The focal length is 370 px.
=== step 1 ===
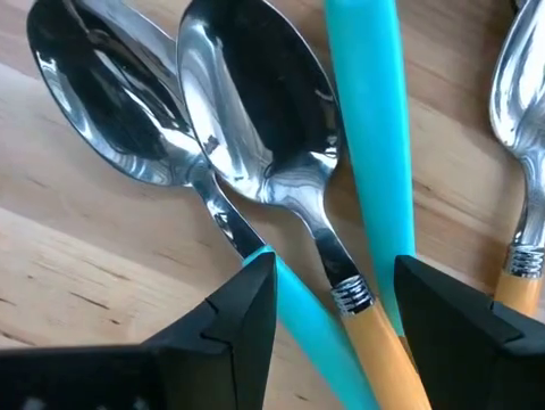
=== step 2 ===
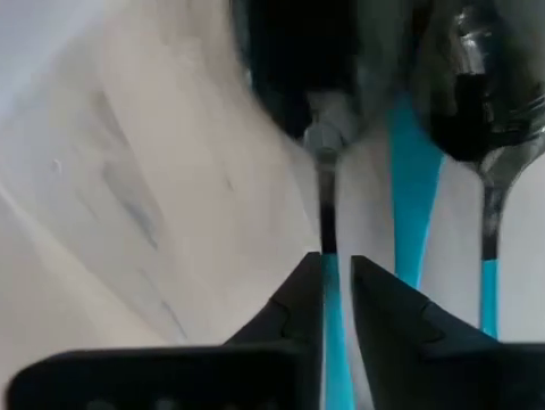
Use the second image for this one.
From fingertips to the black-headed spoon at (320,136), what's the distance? Distance from the fingertips to the black-headed spoon at (320,136): 3.9 cm.
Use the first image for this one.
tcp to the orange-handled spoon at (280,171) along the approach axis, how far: The fingertips would draw level with the orange-handled spoon at (280,171) after a forward move of 0.9 cm.
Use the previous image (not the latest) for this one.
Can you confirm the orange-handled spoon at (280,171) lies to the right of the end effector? no
